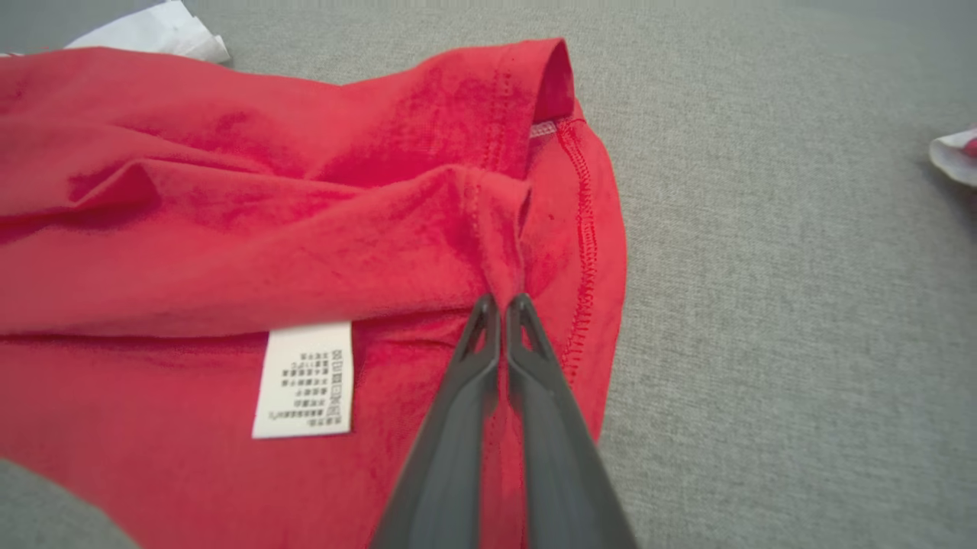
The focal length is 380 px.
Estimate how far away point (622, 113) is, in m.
0.18
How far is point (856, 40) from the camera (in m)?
0.22
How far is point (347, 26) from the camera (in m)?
0.23
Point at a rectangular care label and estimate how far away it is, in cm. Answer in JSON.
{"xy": [305, 378], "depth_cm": 10.4}
